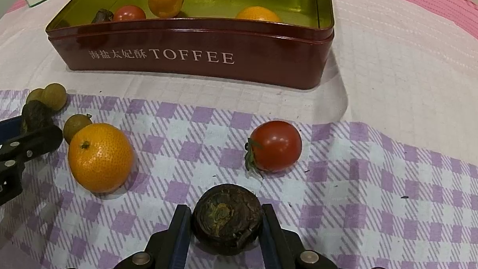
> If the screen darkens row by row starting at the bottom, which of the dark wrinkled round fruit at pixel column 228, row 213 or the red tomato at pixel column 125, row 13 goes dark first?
the dark wrinkled round fruit
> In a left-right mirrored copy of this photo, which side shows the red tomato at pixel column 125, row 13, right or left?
right
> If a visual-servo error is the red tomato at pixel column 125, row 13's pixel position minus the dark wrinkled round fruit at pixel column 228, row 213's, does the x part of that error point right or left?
left
